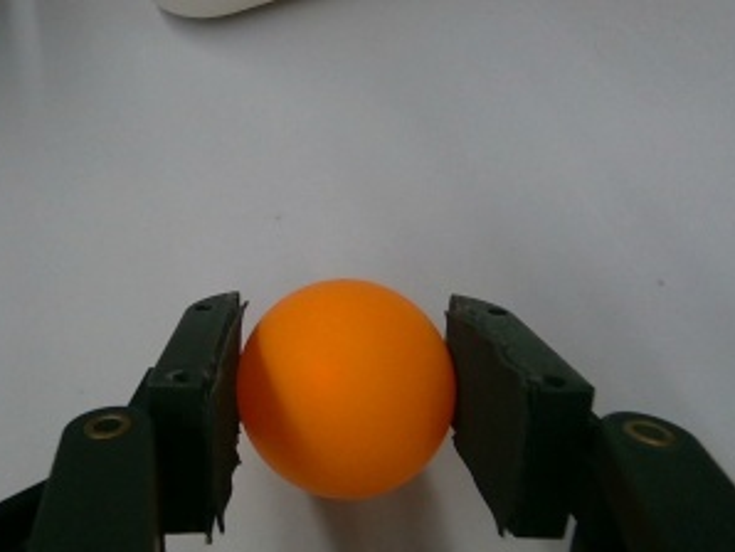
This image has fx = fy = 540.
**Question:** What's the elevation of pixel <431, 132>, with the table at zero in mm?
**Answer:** Its height is 0 mm.

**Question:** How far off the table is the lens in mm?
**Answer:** It's 133 mm up.

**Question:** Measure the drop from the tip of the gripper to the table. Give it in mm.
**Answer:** I'd estimate 30 mm.

